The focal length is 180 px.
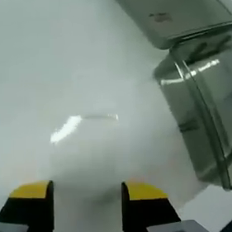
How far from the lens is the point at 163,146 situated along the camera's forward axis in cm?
14.5

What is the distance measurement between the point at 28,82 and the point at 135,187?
0.116 m

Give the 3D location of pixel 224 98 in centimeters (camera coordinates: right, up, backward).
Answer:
(12.0, 1.7, -16.6)

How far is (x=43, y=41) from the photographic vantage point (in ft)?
0.461

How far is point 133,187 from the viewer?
0.103 meters

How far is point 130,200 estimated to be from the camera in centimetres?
8.8

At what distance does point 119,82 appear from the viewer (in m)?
0.146

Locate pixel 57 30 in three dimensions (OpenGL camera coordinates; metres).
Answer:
(-0.053, 0.081, -0.145)

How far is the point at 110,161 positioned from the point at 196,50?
0.426 feet

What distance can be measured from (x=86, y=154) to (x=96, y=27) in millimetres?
115

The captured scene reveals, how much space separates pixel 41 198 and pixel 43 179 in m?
0.045

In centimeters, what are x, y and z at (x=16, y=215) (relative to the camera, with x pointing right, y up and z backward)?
(-4.3, -4.8, -6.2)

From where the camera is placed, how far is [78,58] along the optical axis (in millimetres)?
144

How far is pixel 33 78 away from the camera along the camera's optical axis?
0.134 m

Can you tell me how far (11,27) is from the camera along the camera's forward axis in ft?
0.450

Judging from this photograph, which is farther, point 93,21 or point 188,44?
point 93,21

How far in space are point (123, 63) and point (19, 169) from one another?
0.411ft

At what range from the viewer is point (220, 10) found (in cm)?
16.2

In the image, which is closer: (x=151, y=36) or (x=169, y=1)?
(x=151, y=36)

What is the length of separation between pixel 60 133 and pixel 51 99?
0.093 feet
